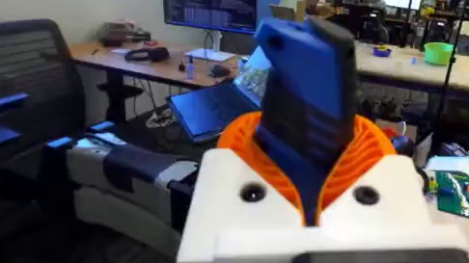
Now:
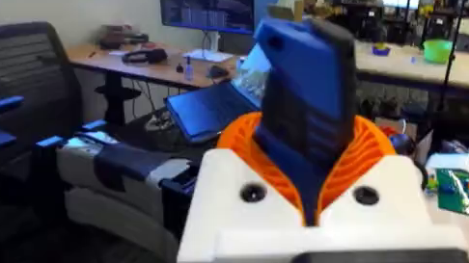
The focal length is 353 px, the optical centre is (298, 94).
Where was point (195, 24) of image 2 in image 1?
[197, 23]
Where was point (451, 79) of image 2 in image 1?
[451, 81]
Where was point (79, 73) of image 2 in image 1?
[82, 71]
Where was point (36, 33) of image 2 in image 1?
[39, 30]
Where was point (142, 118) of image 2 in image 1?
[143, 115]
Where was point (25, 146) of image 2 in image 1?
[28, 144]
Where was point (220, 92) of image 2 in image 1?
[221, 91]
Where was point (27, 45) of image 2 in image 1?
[30, 42]
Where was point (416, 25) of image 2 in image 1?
[417, 27]
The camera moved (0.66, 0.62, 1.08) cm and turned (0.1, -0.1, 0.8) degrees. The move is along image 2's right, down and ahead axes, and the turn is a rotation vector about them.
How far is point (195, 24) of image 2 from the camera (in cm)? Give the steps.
Match in image 1: (197, 23)
Lens distortion: small
Corrected for the turn = (197, 23) rotated by (-0.1, 0.1, -0.8) degrees = (197, 25)
Shift in x = 197 − 195 = 2 px, too small to triangulate
Estimated depth ≈ 201.8 cm
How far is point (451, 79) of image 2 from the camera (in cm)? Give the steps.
Match in image 1: (451, 81)
Lens distortion: small
Corrected for the turn = (451, 81) rotated by (-0.1, 0.1, -0.8) degrees = (452, 79)
Shift in x = 452 − 451 = 1 px, too small to triangulate
Estimated depth ≈ 210.0 cm
